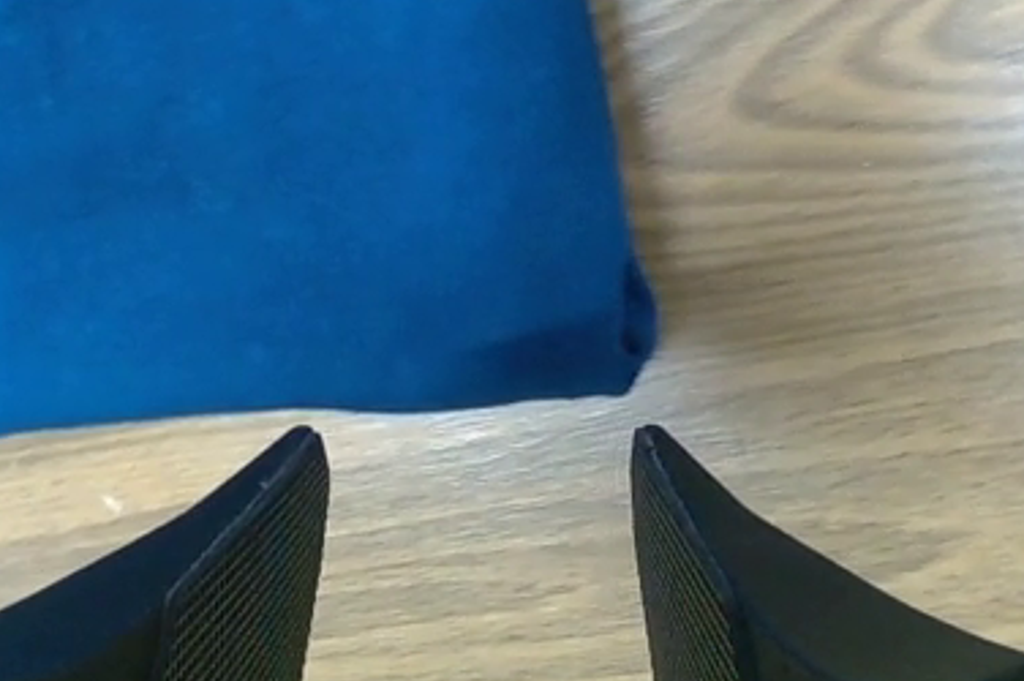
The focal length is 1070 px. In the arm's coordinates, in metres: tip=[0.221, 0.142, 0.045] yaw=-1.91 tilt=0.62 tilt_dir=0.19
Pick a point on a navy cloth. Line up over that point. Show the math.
Navy cloth: pixel (118, 55)
Spot straight below the gripper: (529, 388)
Offset right in the image ≈ -0.069 m
Offset up in the image ≈ 0.051 m
Image right, in the arm's axes = (cos(yaw), sin(yaw)) = (cos(-1.91), sin(-1.91)) = (-0.333, -0.943)
Image up, in the arm's axes = (-sin(yaw), cos(yaw)) = (0.943, -0.333)
Move = offset right * image right + offset up * image up = -0.069 * (-0.333, -0.943) + 0.051 * (0.943, -0.333) = (0.071, 0.048) m
Goal = tip + move = (0.221, 0.142) + (0.071, 0.048) = (0.292, 0.190) m
Length of the move = sqrt(0.071^2 + 0.048^2) = 0.086 m
Already lined up (within 0.02 m)? 0.086 >= 0.02, so no
